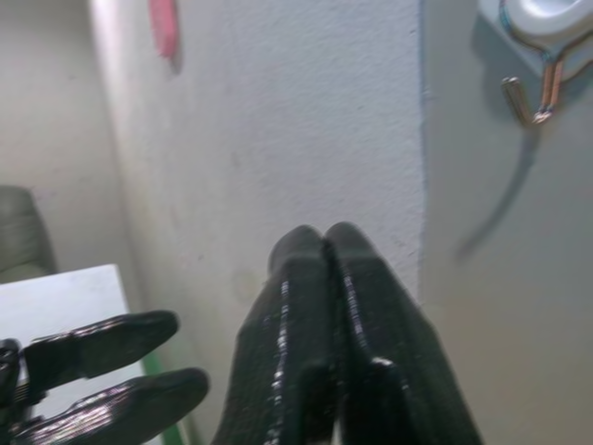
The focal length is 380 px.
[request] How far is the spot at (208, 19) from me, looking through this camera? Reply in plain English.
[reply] The spot at (208, 19) sits about 14.5 inches away.
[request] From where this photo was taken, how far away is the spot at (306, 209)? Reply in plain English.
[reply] Estimated at 9.9 inches.
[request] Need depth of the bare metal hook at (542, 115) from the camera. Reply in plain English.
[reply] It's about 4.2 inches away.
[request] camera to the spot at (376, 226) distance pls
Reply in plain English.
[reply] Estimated at 7.4 inches.
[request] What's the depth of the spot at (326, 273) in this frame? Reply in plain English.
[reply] It's 2.9 inches away.
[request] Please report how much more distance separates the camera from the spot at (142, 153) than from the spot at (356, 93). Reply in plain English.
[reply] 29.3 inches more distance.
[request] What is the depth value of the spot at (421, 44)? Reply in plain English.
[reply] It's roughly 5.7 inches from the lens.
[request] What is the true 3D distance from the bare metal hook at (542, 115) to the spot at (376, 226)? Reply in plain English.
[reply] About 3.6 inches, straight-line.
